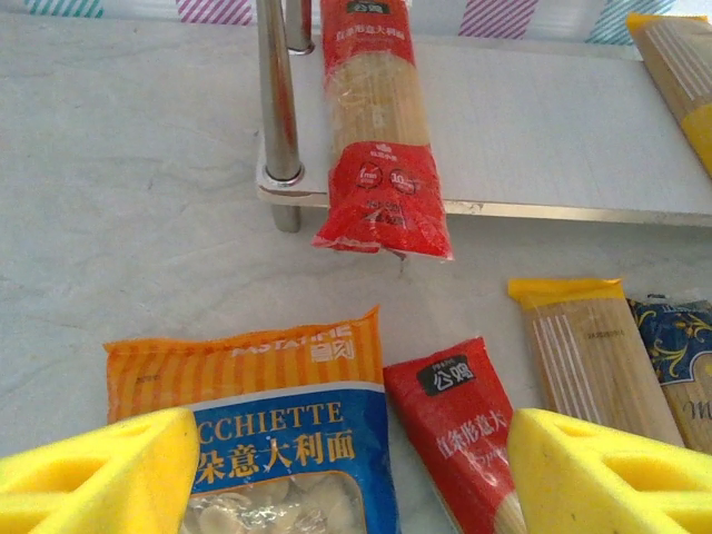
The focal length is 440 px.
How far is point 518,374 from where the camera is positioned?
327mm

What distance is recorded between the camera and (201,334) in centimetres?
32.5

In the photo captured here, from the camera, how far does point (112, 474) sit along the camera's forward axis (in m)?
0.06

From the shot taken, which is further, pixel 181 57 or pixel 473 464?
pixel 181 57

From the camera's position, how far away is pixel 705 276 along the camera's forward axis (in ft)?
1.27

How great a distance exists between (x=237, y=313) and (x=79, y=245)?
0.483 ft

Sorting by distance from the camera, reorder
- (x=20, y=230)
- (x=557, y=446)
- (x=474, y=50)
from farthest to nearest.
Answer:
(x=474, y=50) > (x=20, y=230) > (x=557, y=446)

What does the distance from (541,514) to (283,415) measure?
18.5 cm

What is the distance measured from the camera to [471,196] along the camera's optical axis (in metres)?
0.33

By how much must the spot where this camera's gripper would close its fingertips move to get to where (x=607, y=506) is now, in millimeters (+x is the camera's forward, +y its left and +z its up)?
(-33, -35, 2)

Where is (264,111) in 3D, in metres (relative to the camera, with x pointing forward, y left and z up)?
(0.279, 0.055, 0.100)

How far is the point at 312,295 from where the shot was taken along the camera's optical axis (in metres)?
0.35

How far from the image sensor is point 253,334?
29.2 cm

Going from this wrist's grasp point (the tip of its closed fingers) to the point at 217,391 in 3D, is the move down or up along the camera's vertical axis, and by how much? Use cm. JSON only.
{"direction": "down", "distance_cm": 3.6}

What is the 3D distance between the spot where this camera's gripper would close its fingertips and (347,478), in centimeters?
15.9

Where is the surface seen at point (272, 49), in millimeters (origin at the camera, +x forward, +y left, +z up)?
(244, 44, 123)

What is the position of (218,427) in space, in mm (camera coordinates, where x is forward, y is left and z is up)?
(242, 73, -89)

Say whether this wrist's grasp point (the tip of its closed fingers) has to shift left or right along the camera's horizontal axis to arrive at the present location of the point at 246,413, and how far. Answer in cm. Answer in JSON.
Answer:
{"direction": "left", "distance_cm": 5.9}

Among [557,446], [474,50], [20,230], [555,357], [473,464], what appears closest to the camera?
[557,446]

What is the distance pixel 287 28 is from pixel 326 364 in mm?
299

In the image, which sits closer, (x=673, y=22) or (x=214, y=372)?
(x=214, y=372)

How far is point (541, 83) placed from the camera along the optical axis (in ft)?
1.33

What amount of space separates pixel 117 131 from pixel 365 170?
0.28 metres

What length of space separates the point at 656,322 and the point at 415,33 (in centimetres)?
42.4

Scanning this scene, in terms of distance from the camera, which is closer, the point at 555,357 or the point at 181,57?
the point at 555,357

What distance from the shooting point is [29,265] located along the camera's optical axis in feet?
1.13
